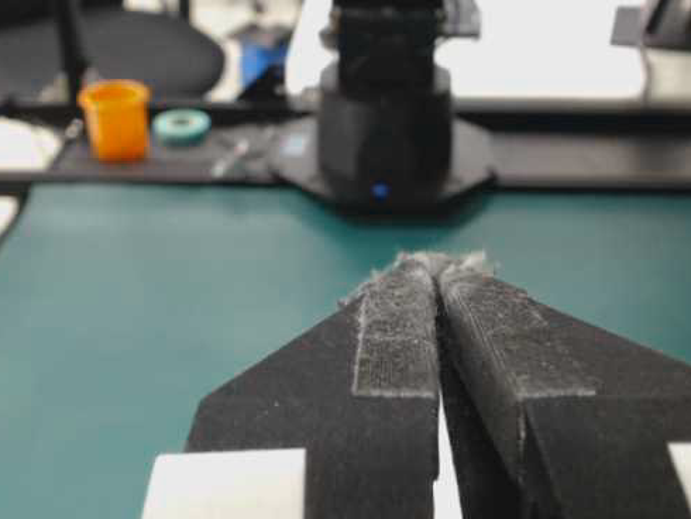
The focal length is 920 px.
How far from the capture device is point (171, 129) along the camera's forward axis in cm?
89.9

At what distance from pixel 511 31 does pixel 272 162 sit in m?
0.495

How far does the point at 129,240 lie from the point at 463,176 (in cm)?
28.4

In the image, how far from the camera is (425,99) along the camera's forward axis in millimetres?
739

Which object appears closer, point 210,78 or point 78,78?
point 78,78

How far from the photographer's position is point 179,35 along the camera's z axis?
6.150 ft

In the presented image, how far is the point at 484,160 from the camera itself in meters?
0.812

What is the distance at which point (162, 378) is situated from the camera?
59.9 cm

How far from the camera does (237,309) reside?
26.18 inches

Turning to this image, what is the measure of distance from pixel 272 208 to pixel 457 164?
6.54 inches

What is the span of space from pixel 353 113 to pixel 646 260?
262 millimetres

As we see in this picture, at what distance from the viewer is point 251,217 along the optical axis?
780mm

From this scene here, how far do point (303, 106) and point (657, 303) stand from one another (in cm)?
42.9

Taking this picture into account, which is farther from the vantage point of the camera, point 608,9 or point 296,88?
point 608,9

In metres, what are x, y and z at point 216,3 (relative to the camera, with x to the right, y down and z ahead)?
(-0.460, -0.914, 3.272)

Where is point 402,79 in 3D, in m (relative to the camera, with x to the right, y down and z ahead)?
(0.046, -0.144, 0.732)

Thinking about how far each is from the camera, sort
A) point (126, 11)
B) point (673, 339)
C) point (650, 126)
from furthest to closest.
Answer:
point (126, 11)
point (650, 126)
point (673, 339)

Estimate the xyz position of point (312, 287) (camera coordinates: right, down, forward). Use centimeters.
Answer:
(-2.5, 2.1, 69.0)

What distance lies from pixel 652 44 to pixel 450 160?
0.464 m

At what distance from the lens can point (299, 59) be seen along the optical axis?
3.491ft

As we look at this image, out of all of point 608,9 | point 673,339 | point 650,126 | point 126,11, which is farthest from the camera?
point 126,11

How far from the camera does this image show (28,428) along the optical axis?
1.830 feet

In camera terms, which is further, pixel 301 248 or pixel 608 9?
pixel 608 9
